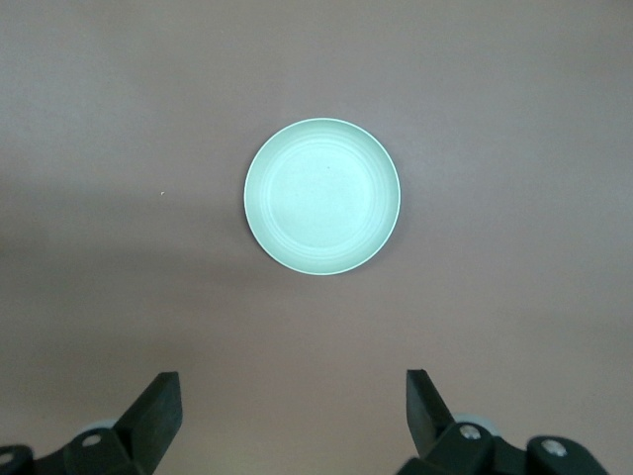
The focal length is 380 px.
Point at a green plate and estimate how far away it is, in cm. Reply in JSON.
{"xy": [321, 190], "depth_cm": 56.8}
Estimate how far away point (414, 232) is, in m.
0.584
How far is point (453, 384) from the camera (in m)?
0.622
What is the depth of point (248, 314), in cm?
59.9
